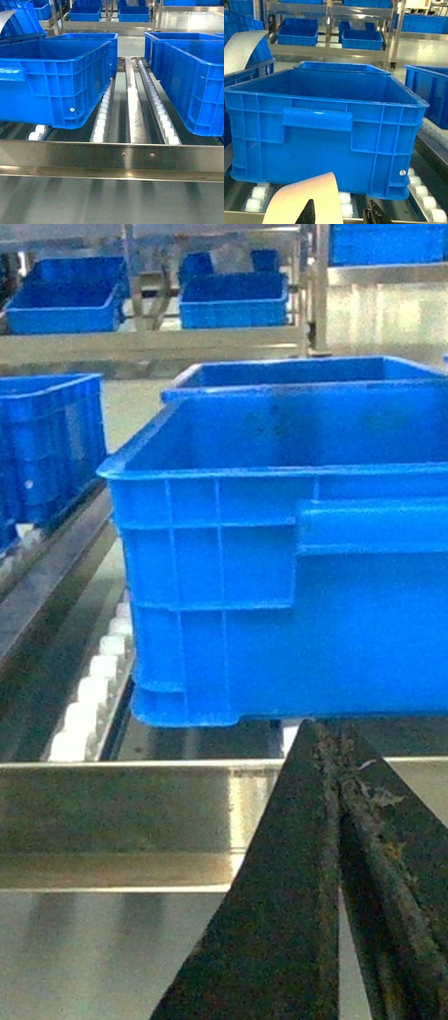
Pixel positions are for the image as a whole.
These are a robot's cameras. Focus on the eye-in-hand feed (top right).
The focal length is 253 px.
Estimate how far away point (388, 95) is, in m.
0.696
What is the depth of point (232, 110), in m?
0.397
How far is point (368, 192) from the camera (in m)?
0.426
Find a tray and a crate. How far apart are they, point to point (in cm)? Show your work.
Tray: pixel (322, 152), depth ≈ 40.4 cm
Crate: pixel (322, 129), depth ≈ 38.6 cm
Difference in the image plane ≈ 3.6 cm
Depth difference = 40.4 - 38.6 = 1.8 cm
Straight-line distance = sqrt(difference in the image plane^2 + depth difference^2) = sqrt(3.6^2 + 1.8^2) = 4.0 cm
